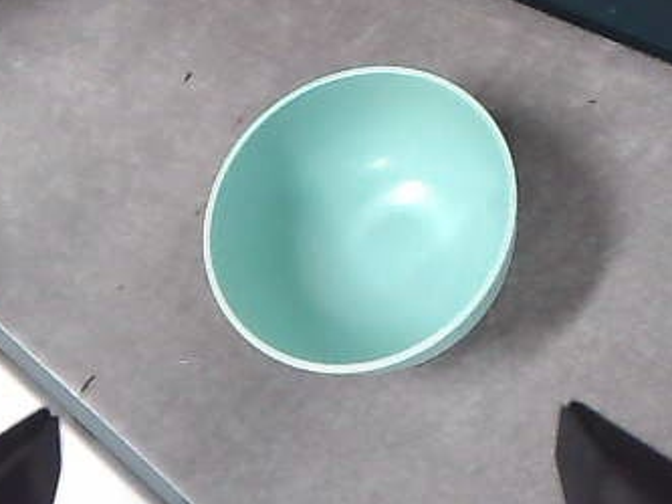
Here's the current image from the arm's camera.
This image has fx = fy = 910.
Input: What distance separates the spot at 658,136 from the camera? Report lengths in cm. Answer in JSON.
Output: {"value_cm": 35.5}
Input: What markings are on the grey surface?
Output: A few small dark marks.
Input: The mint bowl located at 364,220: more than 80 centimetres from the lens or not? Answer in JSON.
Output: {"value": false}
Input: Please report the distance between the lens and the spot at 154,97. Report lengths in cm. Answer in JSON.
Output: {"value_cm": 45.4}
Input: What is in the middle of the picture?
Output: A mint-green bowl.
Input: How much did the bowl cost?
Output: Can't tell from the photo.
